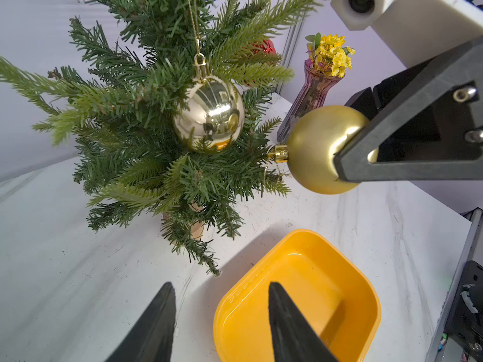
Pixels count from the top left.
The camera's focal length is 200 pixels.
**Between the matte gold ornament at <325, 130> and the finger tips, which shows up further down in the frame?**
the finger tips

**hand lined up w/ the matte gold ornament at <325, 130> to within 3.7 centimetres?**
no

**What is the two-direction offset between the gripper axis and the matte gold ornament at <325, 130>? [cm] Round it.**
right 6; up 6

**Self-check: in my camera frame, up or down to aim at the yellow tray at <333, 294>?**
down

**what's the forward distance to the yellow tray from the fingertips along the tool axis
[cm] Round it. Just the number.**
17

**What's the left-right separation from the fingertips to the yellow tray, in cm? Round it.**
right 19

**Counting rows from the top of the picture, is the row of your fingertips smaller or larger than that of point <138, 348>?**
smaller

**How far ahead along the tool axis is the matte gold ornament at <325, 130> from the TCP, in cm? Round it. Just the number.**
6

